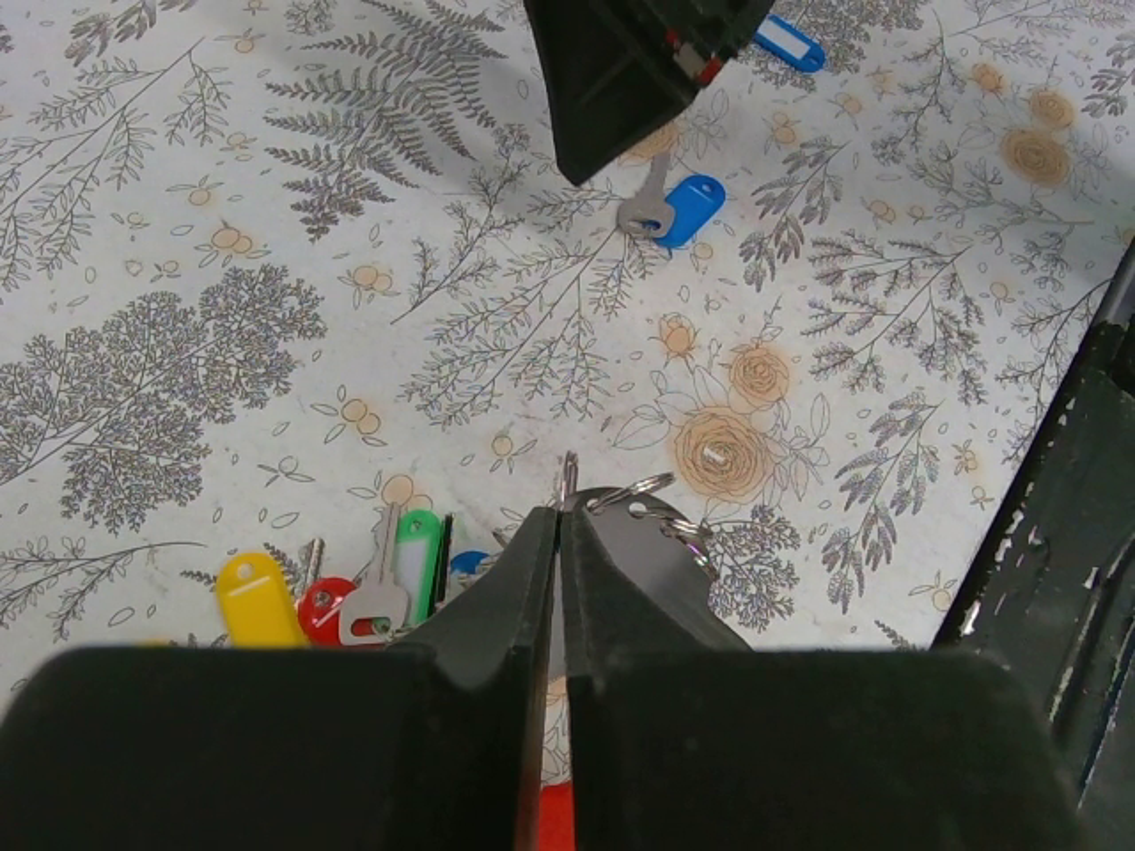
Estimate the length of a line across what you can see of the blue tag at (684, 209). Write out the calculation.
Real size ≈ 2.0 cm
Edges: (669, 194), (702, 226)
Size in pixels = √((702 − 669)² + (226 − 194)²) = 46 px
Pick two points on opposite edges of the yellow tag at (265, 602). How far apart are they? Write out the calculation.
Real size ≈ 2.2 cm
Edges: (224, 618), (289, 594)
Size in pixels = √((289 − 224)² + (618 − 594)²) = 69 px
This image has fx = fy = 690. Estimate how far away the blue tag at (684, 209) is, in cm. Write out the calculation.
Depth = focal length × real size ÷ size in pixels = 690 × 2.0 ÷ 46 = 30.0 cm
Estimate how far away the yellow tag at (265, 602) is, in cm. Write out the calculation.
Depth = focal length × real size ÷ size in pixels = 690 × 2.2 ÷ 69 = 22.0 cm
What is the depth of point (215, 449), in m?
0.252
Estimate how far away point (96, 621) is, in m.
0.227
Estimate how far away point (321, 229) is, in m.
0.291
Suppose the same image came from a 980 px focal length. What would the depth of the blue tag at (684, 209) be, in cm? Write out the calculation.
Depth = focal length × real size ÷ size in pixels = 980 × 2.0 ÷ 46 = 42.6 cm
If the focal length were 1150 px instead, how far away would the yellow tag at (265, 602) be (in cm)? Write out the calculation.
Depth = focal length × real size ÷ size in pixels = 1150 × 2.2 ÷ 69 = 36.7 cm
